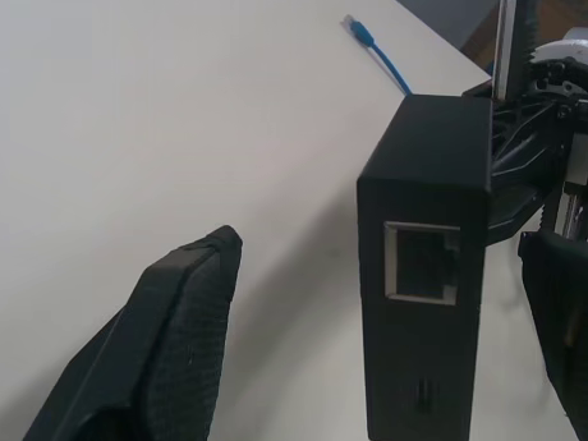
The camera is separated from the box at <428, 279> by 8.2cm.
Pixel <440, 299> sits 8.3cm from the camera.
Along the camera's viewing axis, pixel <446, 315> is 8.4cm out.
Comparing pixel <583, 97> and pixel <340, 301>, the smaller distance from the camera belongs to pixel <583, 97>.
The segment joining pixel <575, 330> and pixel <574, 169> has a length of 10.3cm.
The distance of the box at <428, 279> from pixel <446, 315> is about 0.7cm.
The camera sees pixel <575, 330> at a depth of 7.6cm.
